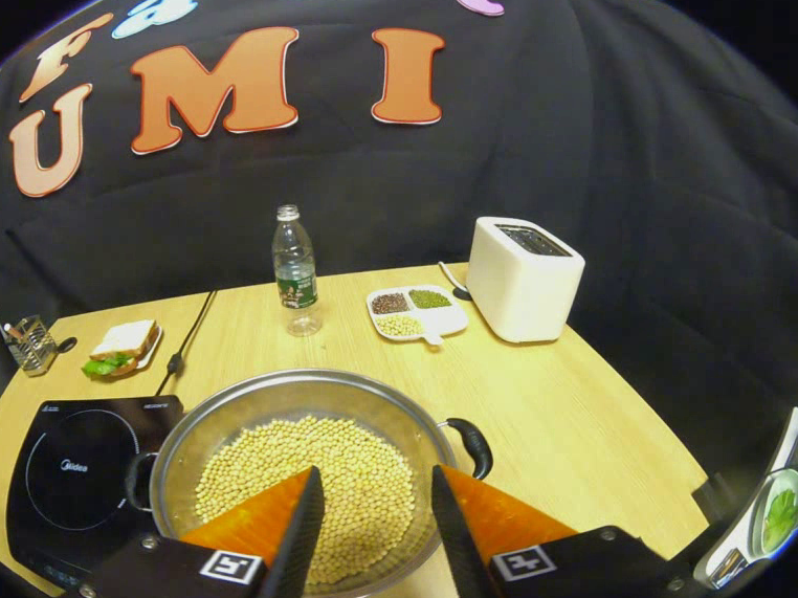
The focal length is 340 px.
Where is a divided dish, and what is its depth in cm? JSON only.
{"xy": [418, 310], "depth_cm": 56.4}
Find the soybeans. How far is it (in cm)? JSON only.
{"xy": [346, 481], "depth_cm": 29.5}
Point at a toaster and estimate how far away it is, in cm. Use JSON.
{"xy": [522, 279], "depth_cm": 42.7}
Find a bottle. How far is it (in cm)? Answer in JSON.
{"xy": [294, 267], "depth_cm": 46.4}
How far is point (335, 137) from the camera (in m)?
0.576
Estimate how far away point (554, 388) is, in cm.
40.8
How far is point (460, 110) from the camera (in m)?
0.573
